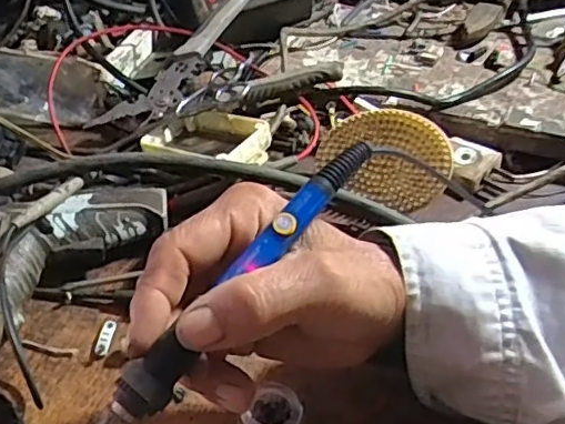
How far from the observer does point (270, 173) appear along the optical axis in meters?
0.448

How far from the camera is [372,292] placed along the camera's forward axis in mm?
269

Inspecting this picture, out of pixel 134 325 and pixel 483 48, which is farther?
pixel 483 48

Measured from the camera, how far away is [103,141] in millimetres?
540

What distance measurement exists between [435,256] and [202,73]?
347 millimetres

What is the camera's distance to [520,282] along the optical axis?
0.306 m

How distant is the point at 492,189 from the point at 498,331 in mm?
227

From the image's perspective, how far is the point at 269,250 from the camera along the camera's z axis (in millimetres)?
266

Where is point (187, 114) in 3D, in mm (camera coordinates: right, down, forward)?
(-77, -77, 513)

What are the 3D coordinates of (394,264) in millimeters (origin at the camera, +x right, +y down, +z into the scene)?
(49, 24, 293)

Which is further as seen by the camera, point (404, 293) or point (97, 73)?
point (97, 73)

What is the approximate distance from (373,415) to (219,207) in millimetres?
157

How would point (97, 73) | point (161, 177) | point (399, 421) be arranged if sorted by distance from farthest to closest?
point (97, 73) → point (161, 177) → point (399, 421)

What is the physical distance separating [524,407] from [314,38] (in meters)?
0.417

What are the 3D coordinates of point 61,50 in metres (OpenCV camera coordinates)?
(-0.200, -0.145, 0.572)

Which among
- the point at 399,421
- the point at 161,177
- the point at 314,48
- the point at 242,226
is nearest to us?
the point at 242,226

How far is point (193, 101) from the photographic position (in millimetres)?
507

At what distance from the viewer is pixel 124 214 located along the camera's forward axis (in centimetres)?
42.2

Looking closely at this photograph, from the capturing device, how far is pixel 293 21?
63.4 centimetres

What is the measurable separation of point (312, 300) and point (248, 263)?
0.109 ft

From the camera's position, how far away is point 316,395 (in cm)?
36.2

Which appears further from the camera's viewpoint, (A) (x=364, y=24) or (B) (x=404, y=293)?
(A) (x=364, y=24)

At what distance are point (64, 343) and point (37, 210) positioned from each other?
0.274ft
